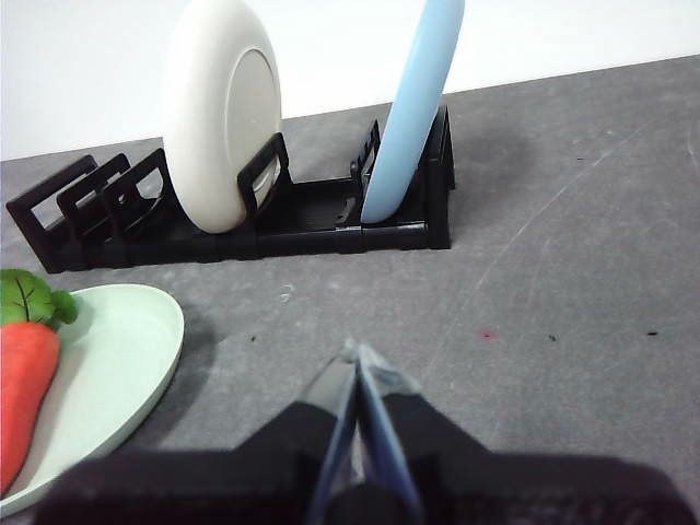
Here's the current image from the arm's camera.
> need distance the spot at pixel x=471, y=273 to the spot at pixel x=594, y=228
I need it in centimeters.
about 10.2 centimeters
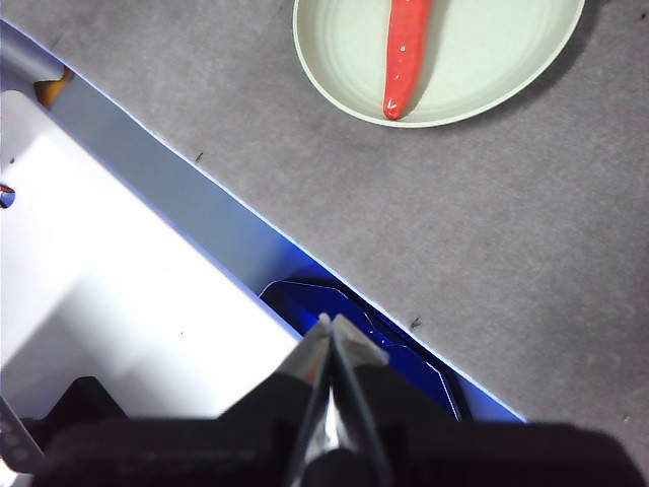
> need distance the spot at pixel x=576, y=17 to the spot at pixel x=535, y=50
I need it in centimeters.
about 2.8 centimeters
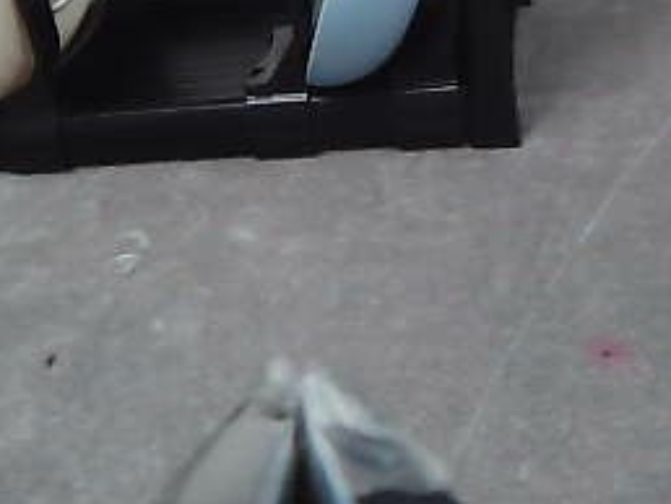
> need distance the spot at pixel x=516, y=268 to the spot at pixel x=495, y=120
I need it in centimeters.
about 6.7 centimeters
